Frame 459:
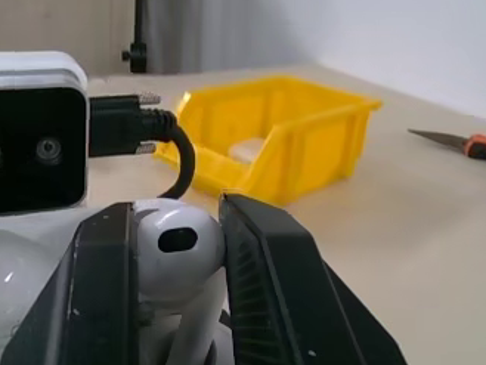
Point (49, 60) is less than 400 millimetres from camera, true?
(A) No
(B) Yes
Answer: B
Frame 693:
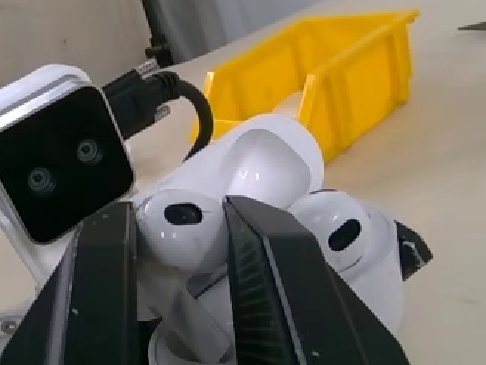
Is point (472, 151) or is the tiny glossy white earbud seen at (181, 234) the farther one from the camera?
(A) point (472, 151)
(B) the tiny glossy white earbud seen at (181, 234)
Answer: A
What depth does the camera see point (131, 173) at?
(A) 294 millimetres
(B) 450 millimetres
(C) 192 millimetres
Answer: C
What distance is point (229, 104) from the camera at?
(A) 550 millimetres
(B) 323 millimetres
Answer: A
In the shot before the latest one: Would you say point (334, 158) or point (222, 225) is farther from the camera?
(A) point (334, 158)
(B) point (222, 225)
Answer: A
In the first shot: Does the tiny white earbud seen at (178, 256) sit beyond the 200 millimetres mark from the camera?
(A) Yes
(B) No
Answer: B
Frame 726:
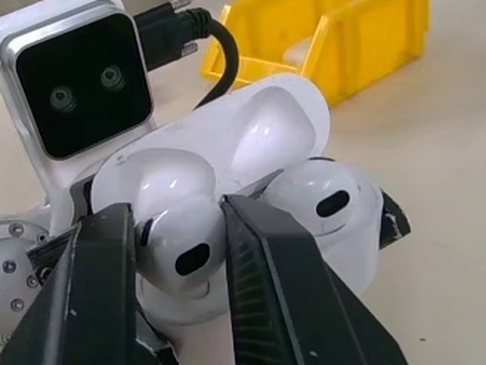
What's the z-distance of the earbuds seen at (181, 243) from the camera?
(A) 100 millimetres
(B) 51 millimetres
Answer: A
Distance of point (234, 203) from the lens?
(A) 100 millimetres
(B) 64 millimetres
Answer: A
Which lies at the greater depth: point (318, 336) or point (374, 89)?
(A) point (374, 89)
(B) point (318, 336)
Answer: A
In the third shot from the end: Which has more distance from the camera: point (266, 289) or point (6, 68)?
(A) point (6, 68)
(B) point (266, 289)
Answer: A
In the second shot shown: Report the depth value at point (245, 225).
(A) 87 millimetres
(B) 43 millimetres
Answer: A
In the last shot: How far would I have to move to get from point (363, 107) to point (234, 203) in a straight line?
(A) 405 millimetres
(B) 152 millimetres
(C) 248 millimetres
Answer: A
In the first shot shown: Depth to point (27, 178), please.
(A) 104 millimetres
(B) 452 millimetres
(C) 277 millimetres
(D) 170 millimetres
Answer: D
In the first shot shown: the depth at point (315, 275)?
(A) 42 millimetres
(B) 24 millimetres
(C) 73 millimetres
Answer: C
